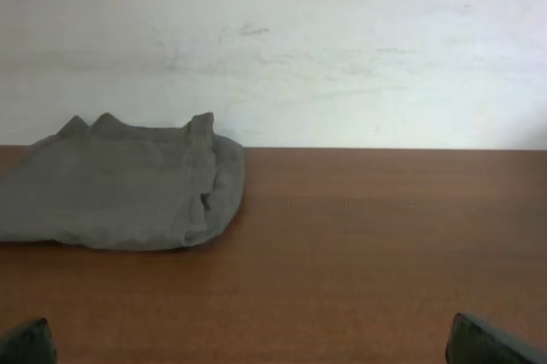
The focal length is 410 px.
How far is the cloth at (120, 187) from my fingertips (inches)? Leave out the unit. 16.0
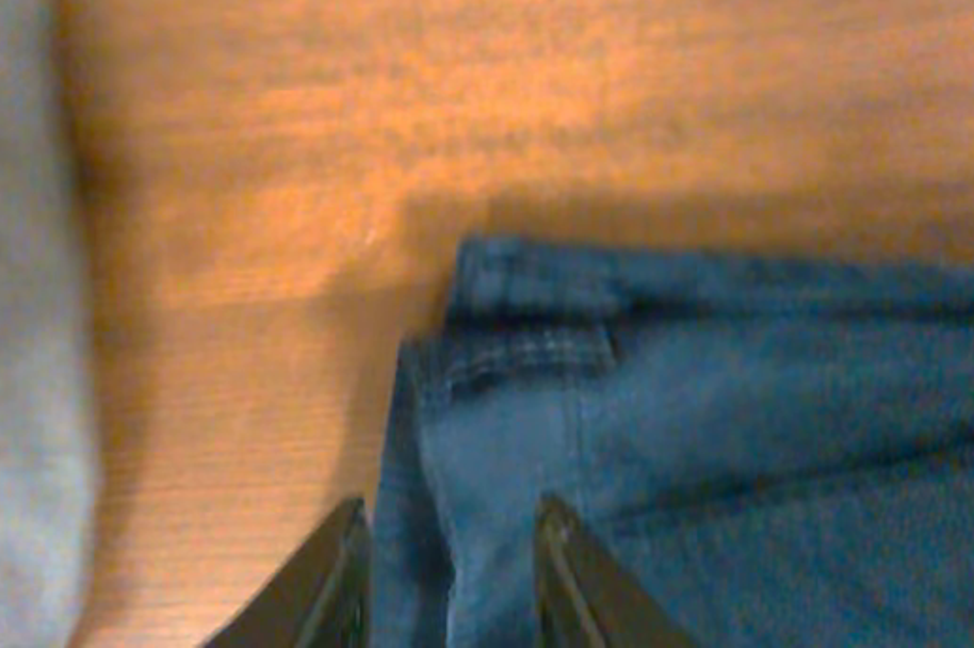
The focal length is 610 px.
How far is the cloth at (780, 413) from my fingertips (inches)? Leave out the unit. 5.0
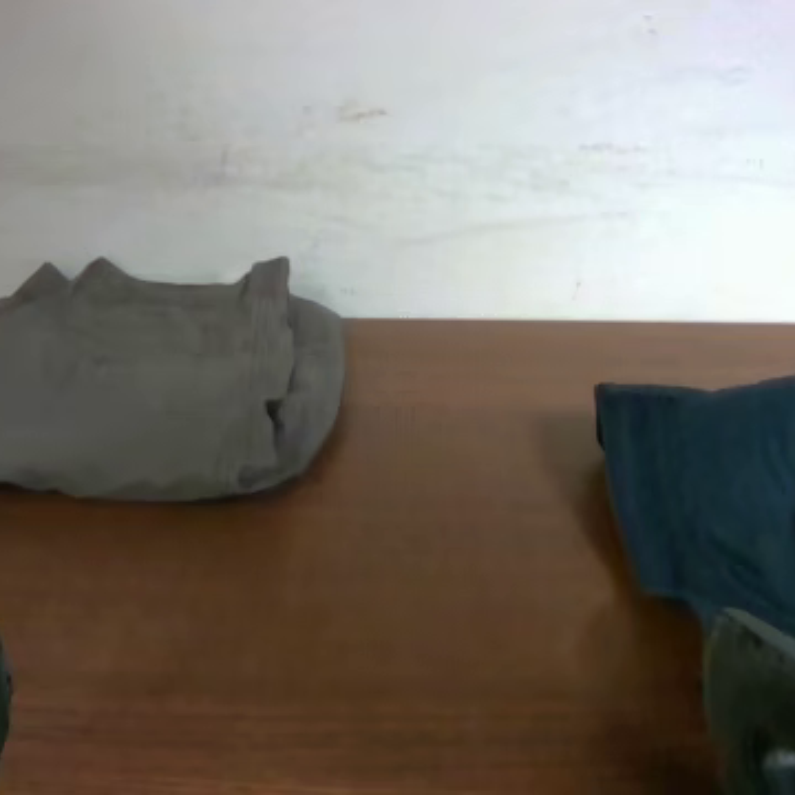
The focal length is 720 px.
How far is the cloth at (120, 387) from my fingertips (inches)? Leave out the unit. 16.2
